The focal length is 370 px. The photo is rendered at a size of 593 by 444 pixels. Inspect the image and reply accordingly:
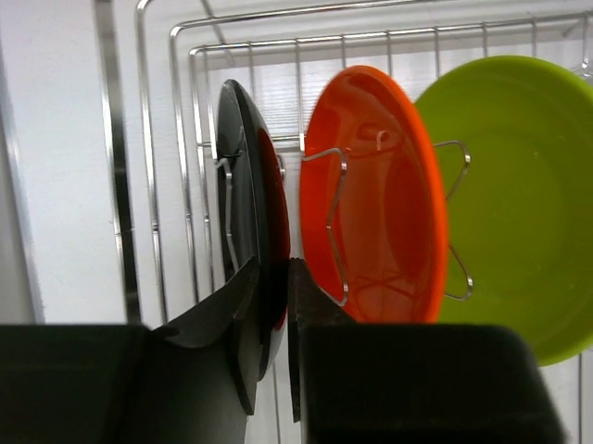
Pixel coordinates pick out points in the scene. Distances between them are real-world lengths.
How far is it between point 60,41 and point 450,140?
28.2cm

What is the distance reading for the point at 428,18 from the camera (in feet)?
0.814

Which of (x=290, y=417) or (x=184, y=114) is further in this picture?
(x=290, y=417)

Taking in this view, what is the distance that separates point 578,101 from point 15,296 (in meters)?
0.377

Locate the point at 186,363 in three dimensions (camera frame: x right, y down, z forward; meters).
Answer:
(-0.013, 0.017, 0.046)

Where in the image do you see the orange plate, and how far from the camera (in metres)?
[380,213], 0.168 metres

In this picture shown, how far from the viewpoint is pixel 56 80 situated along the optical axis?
0.270 metres

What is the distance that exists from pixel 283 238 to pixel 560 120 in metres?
0.118

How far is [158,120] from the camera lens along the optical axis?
0.266 m

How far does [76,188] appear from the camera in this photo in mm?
278

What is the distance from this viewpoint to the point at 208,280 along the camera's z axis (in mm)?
277

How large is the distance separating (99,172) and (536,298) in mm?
288

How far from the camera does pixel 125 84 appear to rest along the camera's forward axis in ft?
0.871

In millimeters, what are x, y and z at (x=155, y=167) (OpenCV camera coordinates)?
(-100, -43, 271)

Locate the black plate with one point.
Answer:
[243, 177]

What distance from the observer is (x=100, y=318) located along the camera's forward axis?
288 millimetres

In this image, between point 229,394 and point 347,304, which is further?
point 347,304

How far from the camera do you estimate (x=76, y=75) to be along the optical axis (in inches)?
10.59

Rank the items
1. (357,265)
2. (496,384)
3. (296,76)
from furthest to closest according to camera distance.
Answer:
(296,76) > (357,265) > (496,384)

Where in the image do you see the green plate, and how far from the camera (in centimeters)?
(519, 204), 16.4 centimeters
